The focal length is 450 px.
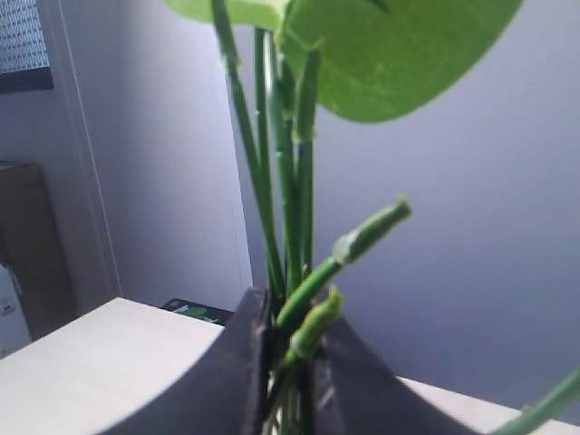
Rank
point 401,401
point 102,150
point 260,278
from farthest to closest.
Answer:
point 102,150
point 260,278
point 401,401

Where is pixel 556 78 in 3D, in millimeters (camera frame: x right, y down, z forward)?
(347, -157, 585)

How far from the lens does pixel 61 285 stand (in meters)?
1.565

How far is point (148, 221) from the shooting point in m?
1.224

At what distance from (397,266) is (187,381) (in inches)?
29.69

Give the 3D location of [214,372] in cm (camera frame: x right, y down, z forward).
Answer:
(-1.2, 2.9, 7.5)

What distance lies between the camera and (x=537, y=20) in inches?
22.79

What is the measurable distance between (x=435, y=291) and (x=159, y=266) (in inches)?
30.92

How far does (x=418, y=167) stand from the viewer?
0.715 meters

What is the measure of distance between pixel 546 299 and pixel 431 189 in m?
0.230

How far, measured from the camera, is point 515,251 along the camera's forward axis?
0.674 meters

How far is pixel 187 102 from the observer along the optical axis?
1.003 metres

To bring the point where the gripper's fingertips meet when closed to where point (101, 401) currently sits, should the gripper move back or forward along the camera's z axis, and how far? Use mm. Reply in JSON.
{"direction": "forward", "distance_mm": 424}

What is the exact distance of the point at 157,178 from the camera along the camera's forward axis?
1142 millimetres

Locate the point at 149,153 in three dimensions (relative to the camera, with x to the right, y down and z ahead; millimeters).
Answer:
(-351, -116, 1132)

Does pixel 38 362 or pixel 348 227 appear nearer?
pixel 38 362

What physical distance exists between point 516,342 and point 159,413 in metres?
0.778

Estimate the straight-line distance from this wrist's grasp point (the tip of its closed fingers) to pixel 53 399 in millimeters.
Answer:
568

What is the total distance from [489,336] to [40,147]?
4.631ft

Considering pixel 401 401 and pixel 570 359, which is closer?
pixel 401 401

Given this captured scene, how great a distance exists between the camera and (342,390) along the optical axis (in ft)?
0.229

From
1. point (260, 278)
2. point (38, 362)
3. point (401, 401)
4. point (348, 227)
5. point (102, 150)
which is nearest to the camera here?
point (401, 401)

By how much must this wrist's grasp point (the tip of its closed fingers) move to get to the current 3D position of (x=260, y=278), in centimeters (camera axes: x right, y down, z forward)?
(-6.4, 14.8, 89.2)

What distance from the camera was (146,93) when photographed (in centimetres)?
107.6

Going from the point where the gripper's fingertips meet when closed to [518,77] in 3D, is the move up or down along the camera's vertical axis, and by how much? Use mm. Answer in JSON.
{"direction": "up", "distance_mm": 196}

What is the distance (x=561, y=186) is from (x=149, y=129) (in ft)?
2.898

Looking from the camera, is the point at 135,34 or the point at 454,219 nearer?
the point at 454,219
